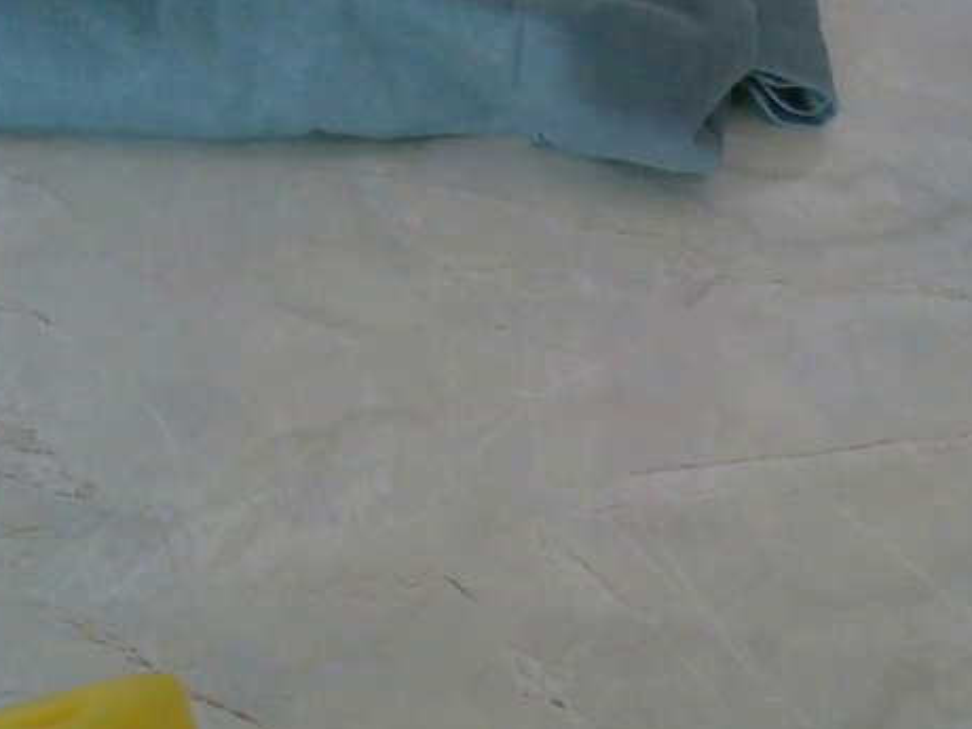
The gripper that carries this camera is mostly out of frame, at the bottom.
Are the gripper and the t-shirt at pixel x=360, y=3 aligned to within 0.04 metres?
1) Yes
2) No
2
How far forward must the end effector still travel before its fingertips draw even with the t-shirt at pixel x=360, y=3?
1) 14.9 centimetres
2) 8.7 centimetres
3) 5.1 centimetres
1
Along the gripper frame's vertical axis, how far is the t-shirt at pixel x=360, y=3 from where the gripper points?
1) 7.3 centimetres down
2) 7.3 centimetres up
2
